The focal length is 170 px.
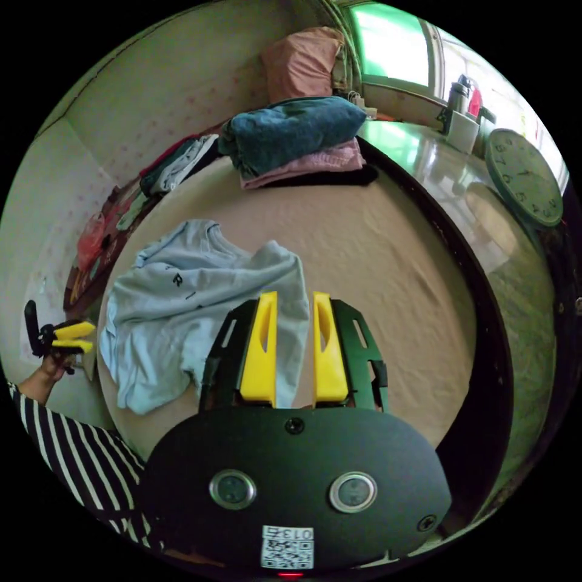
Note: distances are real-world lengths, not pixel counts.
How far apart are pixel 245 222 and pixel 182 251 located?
142 mm

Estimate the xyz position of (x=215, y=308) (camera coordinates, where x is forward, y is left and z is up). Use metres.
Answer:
(0.243, 0.119, -0.018)

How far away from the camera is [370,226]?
0.252m

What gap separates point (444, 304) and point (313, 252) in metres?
0.217

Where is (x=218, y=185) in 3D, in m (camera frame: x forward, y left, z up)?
(0.399, 0.215, 0.320)

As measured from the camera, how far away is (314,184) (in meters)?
0.312

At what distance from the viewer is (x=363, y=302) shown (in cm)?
21.4

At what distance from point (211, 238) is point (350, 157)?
1.076 feet

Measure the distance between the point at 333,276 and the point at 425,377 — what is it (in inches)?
7.49

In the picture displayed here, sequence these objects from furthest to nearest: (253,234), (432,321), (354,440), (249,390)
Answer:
(253,234) > (432,321) > (249,390) > (354,440)

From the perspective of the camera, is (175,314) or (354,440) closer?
(354,440)

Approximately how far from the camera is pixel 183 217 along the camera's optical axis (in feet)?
1.244

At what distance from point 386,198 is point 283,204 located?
20.6cm

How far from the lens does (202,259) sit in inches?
10.70

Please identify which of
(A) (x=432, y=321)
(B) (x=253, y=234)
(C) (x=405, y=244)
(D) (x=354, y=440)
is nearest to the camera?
(D) (x=354, y=440)

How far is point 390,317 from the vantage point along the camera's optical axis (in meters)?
0.200

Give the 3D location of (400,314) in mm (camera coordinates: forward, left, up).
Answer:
(198, -143, -25)

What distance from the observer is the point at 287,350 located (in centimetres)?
21.0

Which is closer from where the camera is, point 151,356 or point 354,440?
point 354,440

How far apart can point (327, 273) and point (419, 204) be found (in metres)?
0.237

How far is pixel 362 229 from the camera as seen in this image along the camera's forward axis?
253 mm

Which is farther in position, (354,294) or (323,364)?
(354,294)

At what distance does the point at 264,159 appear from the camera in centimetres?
25.1
